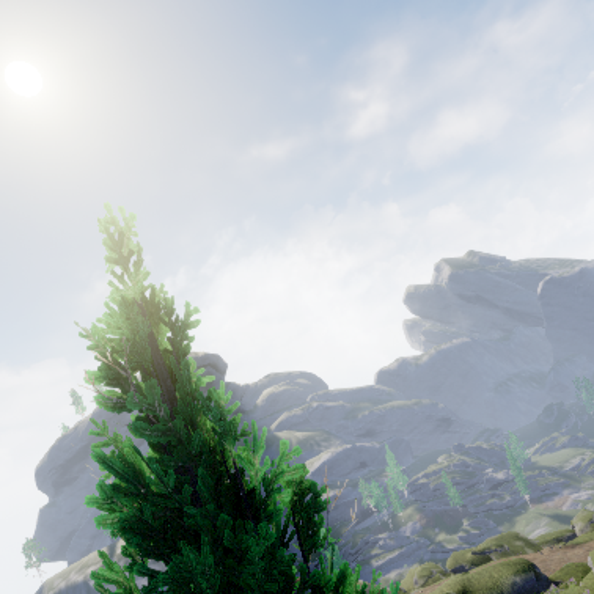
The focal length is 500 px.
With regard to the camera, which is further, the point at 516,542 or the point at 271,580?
the point at 516,542

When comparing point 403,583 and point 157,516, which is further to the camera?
point 403,583

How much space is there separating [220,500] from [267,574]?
27.4 inches

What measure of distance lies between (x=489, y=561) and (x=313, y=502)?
61789 millimetres

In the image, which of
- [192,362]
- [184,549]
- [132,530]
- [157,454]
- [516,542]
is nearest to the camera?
[184,549]

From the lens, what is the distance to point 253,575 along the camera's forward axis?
221cm

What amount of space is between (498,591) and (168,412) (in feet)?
115

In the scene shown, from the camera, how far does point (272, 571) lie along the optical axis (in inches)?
86.2

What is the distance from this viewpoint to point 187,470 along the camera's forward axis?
275 centimetres

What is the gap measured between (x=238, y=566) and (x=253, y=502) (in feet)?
1.11

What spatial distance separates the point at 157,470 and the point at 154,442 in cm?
20

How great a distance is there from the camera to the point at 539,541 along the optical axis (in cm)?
5438

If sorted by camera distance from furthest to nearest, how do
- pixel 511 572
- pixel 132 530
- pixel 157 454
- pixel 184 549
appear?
pixel 511 572 → pixel 157 454 → pixel 132 530 → pixel 184 549

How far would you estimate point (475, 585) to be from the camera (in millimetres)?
30931

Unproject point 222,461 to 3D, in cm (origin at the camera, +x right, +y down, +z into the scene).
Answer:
(-46, 106, 319)

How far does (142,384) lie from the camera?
3116mm

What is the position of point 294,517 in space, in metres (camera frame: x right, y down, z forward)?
(-0.01, 1.37, 3.00)

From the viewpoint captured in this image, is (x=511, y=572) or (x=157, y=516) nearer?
(x=157, y=516)

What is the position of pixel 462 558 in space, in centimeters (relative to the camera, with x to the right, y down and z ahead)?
(1954, 3108, 5511)

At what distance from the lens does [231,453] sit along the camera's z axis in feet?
9.04

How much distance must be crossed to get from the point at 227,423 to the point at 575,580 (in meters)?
35.0

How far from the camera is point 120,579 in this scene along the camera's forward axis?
103 inches

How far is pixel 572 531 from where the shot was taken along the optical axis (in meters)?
55.8
